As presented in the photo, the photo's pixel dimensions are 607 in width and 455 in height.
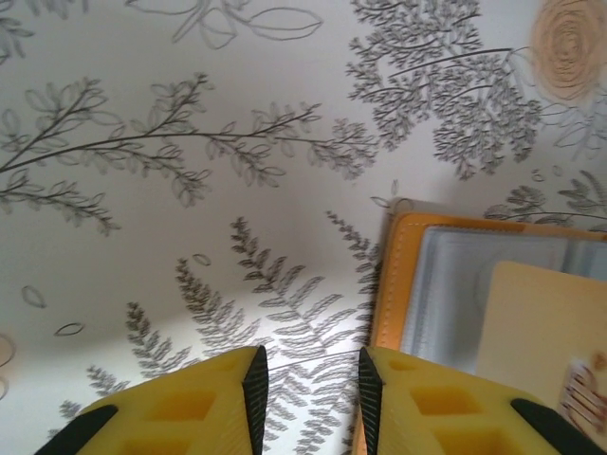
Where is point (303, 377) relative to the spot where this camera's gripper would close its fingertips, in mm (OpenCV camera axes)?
(-3, 17, 32)

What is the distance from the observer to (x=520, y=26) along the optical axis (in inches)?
5.03

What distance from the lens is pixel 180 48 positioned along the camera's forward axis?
0.094 metres

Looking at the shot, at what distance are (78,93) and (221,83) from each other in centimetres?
3.5

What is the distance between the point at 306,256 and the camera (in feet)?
0.385

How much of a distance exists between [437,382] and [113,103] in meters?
0.098

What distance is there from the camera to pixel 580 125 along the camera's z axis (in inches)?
5.76

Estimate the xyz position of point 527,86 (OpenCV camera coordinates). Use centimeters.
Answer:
(8.1, -5.2, 13.4)

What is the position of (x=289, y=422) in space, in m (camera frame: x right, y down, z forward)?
(-0.006, 0.067, 0.127)

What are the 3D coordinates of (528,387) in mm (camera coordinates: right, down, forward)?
(63, 45, 103)

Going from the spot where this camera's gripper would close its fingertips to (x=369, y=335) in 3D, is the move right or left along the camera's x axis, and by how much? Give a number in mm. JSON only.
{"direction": "right", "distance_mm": 20}

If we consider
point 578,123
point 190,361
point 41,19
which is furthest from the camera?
point 578,123

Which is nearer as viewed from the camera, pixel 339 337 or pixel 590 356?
pixel 590 356

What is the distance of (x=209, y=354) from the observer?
0.113 m

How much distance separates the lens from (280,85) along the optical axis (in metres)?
0.104

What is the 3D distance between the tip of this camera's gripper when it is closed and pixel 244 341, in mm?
31

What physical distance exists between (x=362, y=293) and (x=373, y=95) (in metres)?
0.065

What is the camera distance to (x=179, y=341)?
109 millimetres

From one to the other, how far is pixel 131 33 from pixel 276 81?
38 mm

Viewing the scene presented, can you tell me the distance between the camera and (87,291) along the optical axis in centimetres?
9.8

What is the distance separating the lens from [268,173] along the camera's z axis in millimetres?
108

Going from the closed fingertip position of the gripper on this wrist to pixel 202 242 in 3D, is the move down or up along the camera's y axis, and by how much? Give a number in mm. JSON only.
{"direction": "up", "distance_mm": 30}

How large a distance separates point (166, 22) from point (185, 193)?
0.044 meters

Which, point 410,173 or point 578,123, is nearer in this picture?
point 410,173

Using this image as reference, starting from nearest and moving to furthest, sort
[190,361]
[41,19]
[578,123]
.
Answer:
[41,19]
[190,361]
[578,123]

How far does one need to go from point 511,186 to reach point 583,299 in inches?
2.25

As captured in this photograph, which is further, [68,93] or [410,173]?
[410,173]
